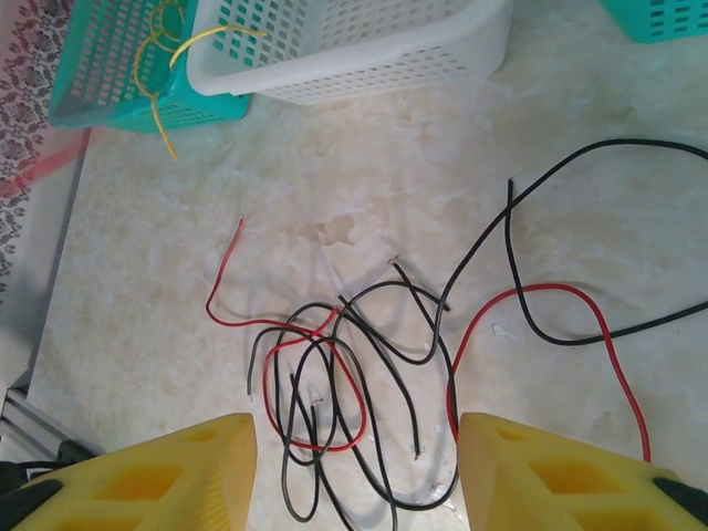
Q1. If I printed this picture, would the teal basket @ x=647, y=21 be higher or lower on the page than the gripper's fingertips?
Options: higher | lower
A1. higher

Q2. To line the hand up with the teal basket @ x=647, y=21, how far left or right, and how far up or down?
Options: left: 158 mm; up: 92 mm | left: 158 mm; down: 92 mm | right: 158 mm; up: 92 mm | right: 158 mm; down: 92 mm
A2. right: 158 mm; up: 92 mm

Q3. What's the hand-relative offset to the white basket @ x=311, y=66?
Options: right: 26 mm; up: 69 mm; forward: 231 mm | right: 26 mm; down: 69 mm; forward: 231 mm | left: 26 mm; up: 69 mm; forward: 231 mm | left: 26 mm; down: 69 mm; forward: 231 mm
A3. left: 26 mm; up: 69 mm; forward: 231 mm

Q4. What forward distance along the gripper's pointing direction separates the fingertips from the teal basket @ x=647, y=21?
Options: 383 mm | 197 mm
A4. 197 mm

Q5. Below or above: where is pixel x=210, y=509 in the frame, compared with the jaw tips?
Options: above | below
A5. below

